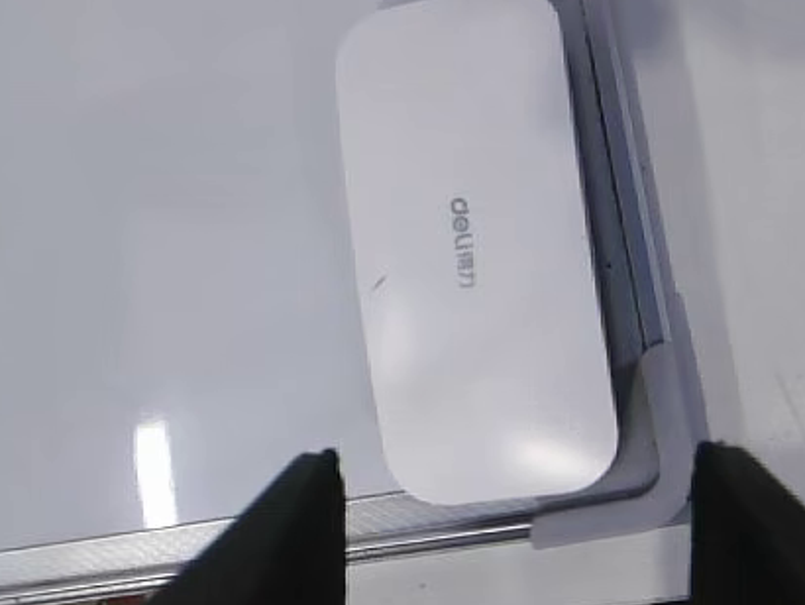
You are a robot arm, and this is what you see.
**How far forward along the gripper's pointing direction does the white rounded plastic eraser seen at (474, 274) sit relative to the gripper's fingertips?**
4.8 inches

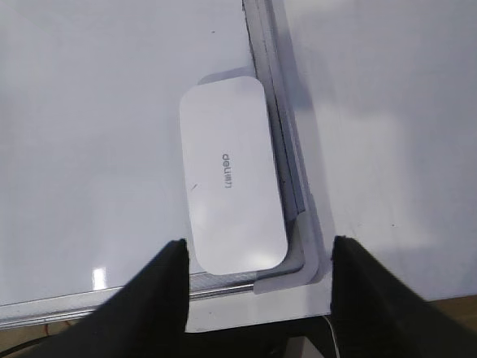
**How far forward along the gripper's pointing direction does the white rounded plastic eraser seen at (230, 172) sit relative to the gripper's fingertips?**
5.4 inches

